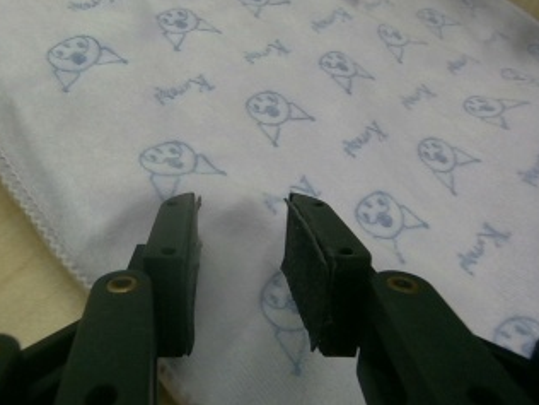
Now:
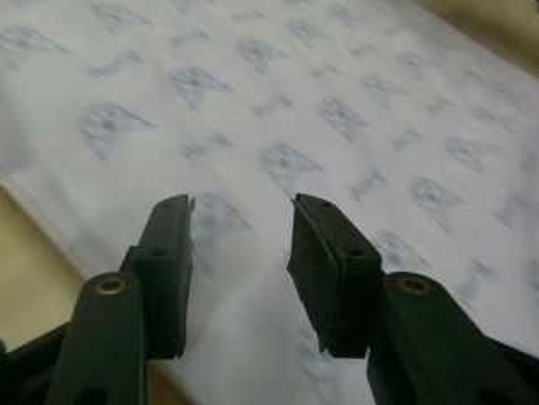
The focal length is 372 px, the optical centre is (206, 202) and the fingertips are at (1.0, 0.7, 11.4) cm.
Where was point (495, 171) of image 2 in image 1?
[524, 130]
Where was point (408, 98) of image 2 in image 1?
[424, 54]
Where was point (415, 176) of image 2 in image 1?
[423, 134]
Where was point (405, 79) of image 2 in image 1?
[422, 34]
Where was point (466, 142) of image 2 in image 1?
[488, 101]
